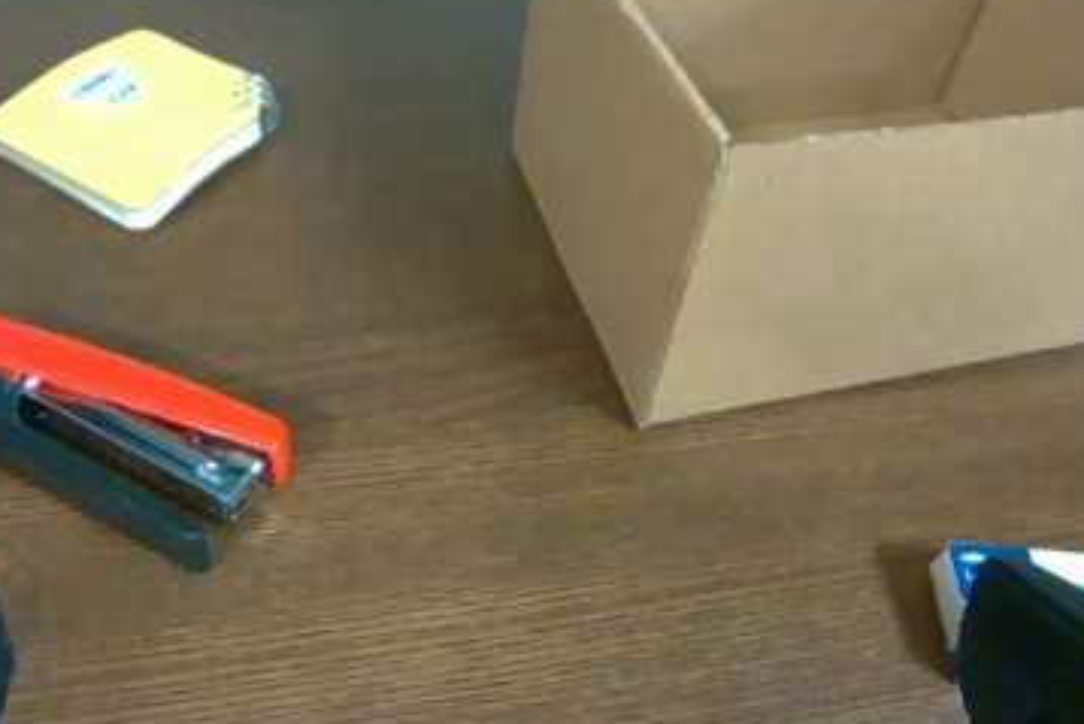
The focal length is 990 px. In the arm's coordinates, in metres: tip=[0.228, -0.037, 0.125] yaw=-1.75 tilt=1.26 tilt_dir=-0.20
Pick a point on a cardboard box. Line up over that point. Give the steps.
Cardboard box: at (888, 143)
Going straight down, the gripper lands: below the picture
Gap right in the picture ≈ 0.095 m
Gap up in the picture ≈ 0.137 m
Picture right, in the arm's axes = (cos(yaw), sin(yaw)) = (cos(-1.75), sin(-1.75)) = (-0.178, -0.984)
Picture up, in the arm's axes = (-sin(yaw), cos(yaw)) = (0.984, -0.178)
Move = gap right · picture right + gap up · picture up = 0.095 · (-0.178, -0.984) + 0.137 · (0.984, -0.178) = (0.118, -0.118) m
Target = tip + move = (0.228, -0.037) + (0.118, -0.118) = (0.346, -0.155) m
Distance to move = √(0.118² + (-0.118)²) = 0.167 m
Lined up before the move (within 0.02 m)? 0.167 ≥ 0.02, so no
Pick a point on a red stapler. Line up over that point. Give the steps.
Red stapler: at (134, 440)
Going straight down, the gripper lands: below the picture
Gap right in the picture ≈ -0.082 m
Gap up in the picture ≈ 0.102 m
Picture right, in the arm's axes = (cos(yaw), sin(yaw)) = (cos(-1.75), sin(-1.75)) = (-0.178, -0.984)
Picture up, in the arm's axes = (-sin(yaw), cos(yaw)) = (0.984, -0.178)
Move = gap right · picture right + gap up · picture up = -0.082 · (-0.178, -0.984) + 0.102 · (0.984, -0.178) = (0.115, 0.063) m
Target = tip + move = (0.228, -0.037) + (0.115, 0.063) = (0.343, 0.026) m
Distance to move = √(0.115² + 0.063²) = 0.131 m
Lined up before the move (within 0.02 m)? 0.131 ≥ 0.02, so no
